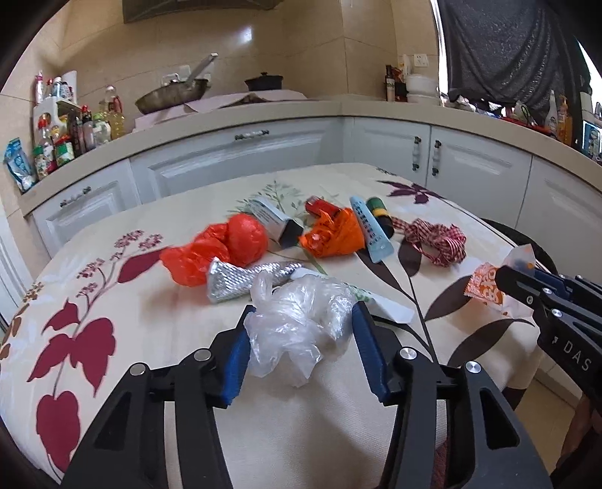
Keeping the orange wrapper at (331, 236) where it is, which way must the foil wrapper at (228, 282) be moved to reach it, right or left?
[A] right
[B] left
A
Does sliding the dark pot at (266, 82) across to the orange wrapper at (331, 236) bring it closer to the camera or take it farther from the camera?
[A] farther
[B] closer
B
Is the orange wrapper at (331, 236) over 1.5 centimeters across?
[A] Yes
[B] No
A
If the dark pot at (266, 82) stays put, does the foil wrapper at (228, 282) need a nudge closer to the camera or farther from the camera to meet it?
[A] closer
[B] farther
B
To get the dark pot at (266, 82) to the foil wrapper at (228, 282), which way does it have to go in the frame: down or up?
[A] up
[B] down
B
